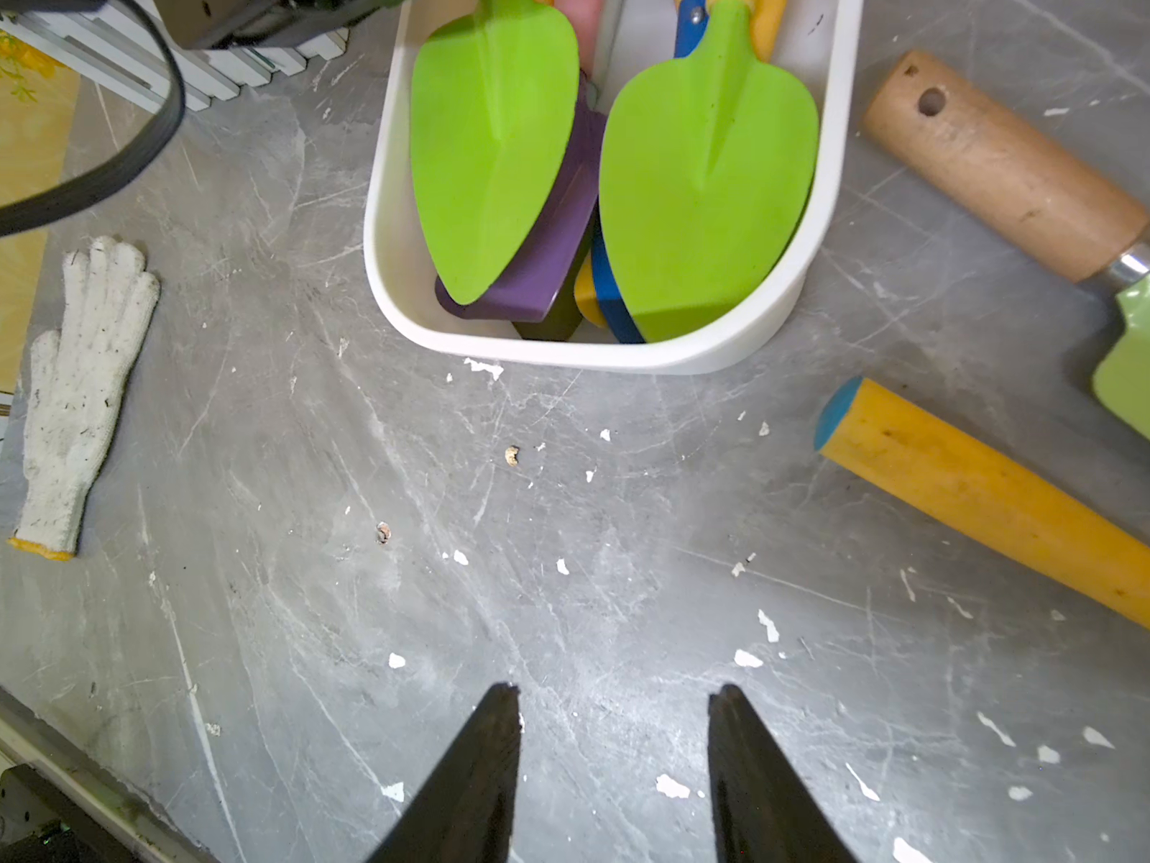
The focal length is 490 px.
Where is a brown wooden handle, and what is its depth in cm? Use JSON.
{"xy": [1005, 164], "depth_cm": 13.7}
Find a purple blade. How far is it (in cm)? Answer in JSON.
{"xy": [558, 240], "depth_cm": 17.7}
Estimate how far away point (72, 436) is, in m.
0.37
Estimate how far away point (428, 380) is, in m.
0.25
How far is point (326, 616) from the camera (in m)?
0.26
